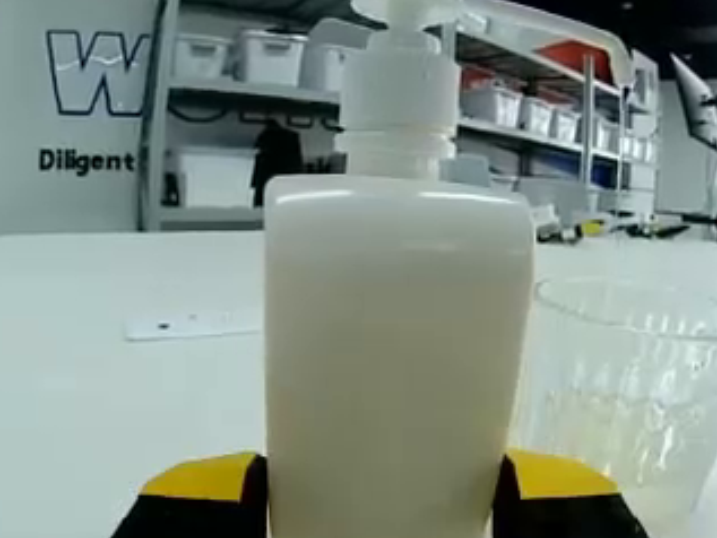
The estimated depth of the spot at pixel (512, 258) from the camera is 0.1 metres.
Of the spot at pixel (297, 272) and the spot at pixel (44, 218), the one sitting further away is the spot at pixel (44, 218).
Comparing how far the spot at pixel (299, 134) and the spot at pixel (121, 62) are from the camera, the nearer is the spot at pixel (121, 62).
The segment joining the spot at pixel (299, 134) and the spot at pixel (297, 272) has a length of 2.6 metres.
In camera coordinates, the spot at pixel (96, 206) has a depth of 2.2 metres.
